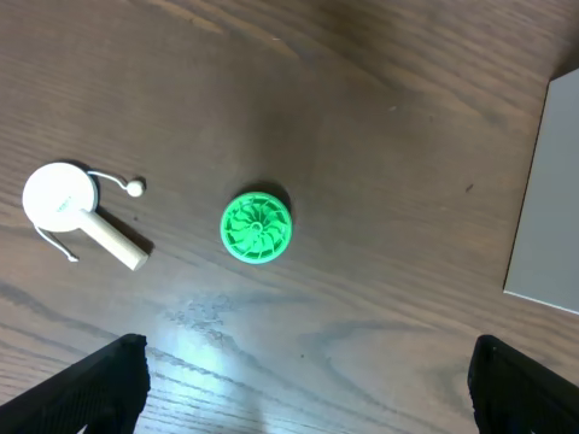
Input: The arm nudges the wooden handle directly toward the green round toy. In which image direction does the wooden handle move, left or right?
Output: Right
Input: Camera's view: is rightward or leftward the way to push the wooden handle so it ends up touching the green round toy?
Output: Rightward
